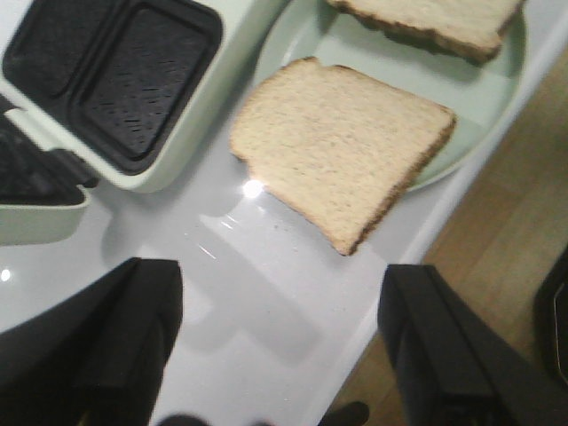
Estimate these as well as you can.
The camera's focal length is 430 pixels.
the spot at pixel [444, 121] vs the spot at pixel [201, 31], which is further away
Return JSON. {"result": "spot at pixel [201, 31]"}
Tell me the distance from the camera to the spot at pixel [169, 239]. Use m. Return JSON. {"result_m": 0.377}
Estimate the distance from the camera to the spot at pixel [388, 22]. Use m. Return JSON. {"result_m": 0.282}
